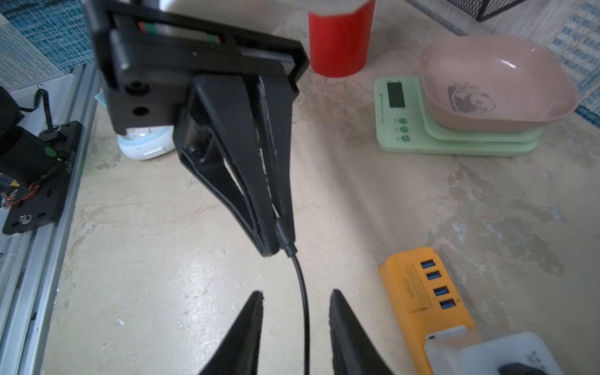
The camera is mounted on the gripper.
if the hand moves 100 mm straight ahead, does it still fall short of the scale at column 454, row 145
Yes
Give me the in-plane correction for aiming the gripper at the red cup. [mm]
Right by 66 mm, up by 129 mm
Tell me the horizontal and vertical moves to align the end effector with the scale. [mm]
Right by 195 mm, up by 13 mm
Teleop check — nudging the hand 200 mm forward, would it still be short of the red cup?
Yes
